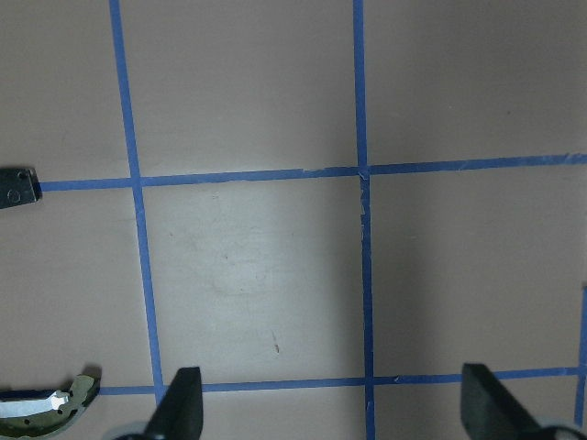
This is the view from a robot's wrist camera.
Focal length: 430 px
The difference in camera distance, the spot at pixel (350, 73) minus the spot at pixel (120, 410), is -6.9 cm.
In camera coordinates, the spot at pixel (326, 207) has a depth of 45.1 cm.
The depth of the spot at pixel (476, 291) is 46.5 cm.
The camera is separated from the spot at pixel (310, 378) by 48.6 cm.
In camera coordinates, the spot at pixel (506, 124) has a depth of 43.3 cm.
